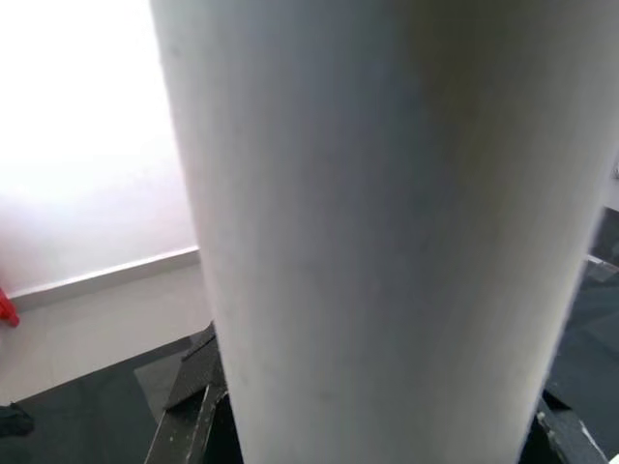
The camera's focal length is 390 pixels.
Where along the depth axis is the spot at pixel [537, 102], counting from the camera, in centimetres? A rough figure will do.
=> About 4 centimetres.
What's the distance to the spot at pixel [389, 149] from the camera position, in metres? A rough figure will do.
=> About 0.04 metres.
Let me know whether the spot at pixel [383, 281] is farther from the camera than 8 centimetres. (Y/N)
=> N.
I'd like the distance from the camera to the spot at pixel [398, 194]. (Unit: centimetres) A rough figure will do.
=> About 5 centimetres.
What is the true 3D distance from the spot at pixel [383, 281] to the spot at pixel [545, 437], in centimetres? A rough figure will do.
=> About 4 centimetres.
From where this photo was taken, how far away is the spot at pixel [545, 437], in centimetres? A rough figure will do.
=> About 6 centimetres.
